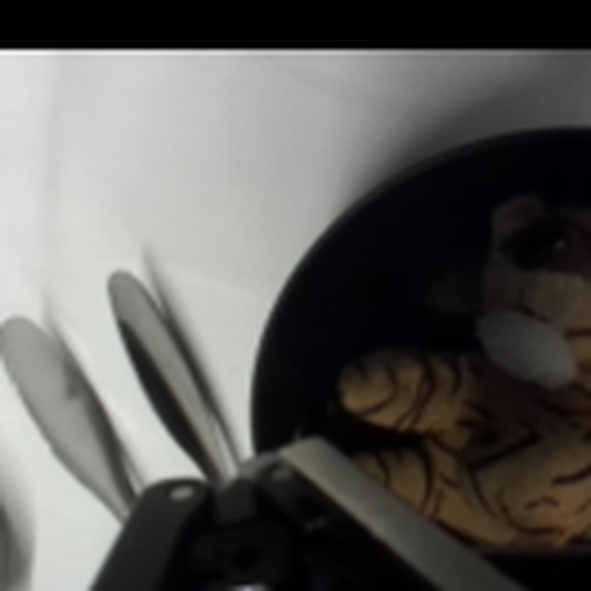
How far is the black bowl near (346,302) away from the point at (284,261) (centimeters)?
~4.3 centimeters
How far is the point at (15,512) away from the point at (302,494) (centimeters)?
~22.5 centimeters
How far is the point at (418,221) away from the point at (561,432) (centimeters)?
~7.7 centimeters
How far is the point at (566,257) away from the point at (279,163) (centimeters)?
~11.1 centimeters
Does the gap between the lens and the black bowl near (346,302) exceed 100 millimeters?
yes
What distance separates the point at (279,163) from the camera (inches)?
~8.2 inches
